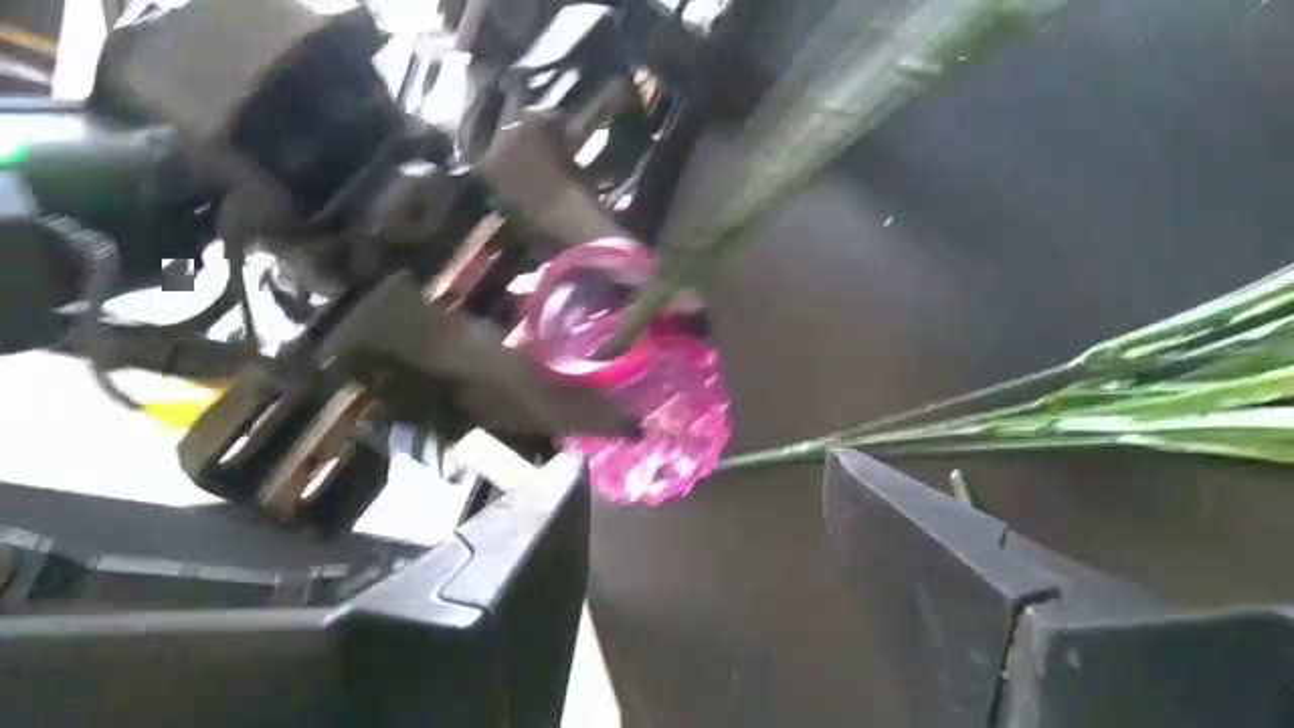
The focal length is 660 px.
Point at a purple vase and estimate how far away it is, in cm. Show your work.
Location: (662, 377)
Edges: (585, 246), (676, 499)
Span in the image = √((676 − 585)² + (499 − 246)²) = 269 px
Actual span ≈ 7.8 cm
Distance from the camera = focal length × actual span / span in the image = 660 × 7.8 / 269 = 19.1 cm
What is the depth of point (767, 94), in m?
0.449
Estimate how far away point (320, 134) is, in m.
0.172
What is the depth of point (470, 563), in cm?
6.6
